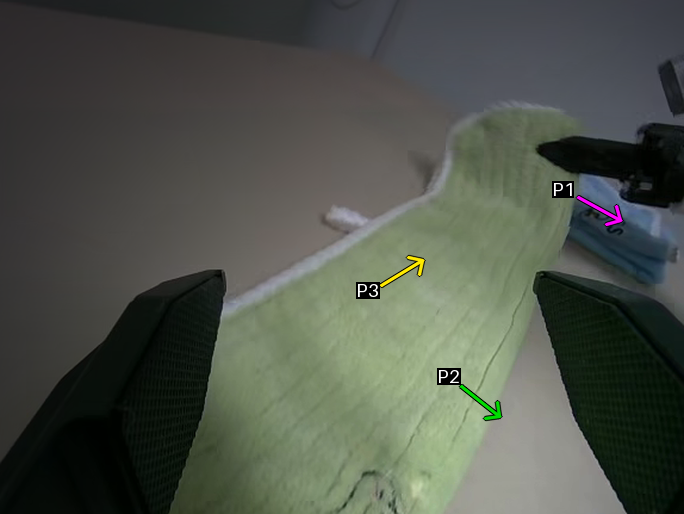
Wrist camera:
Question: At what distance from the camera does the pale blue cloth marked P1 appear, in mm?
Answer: about 473 mm

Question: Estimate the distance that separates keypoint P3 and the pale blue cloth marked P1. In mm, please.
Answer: about 286 mm

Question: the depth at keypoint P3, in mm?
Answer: about 304 mm

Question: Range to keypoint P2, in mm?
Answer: about 234 mm

